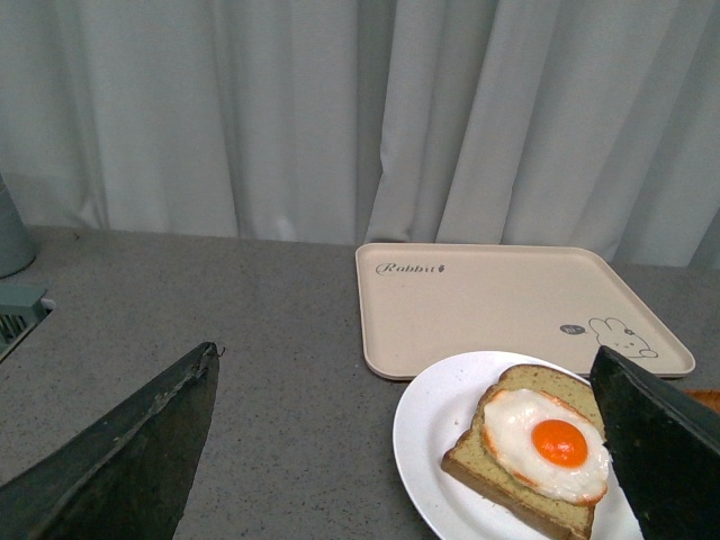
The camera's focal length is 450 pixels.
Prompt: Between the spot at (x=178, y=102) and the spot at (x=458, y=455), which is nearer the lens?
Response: spot at (x=458, y=455)

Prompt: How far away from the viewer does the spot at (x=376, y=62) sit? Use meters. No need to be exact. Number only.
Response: 0.56

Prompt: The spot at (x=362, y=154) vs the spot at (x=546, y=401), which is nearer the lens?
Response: spot at (x=546, y=401)

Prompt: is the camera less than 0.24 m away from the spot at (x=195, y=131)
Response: No.

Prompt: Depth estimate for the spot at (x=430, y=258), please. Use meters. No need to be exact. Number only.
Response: 0.67

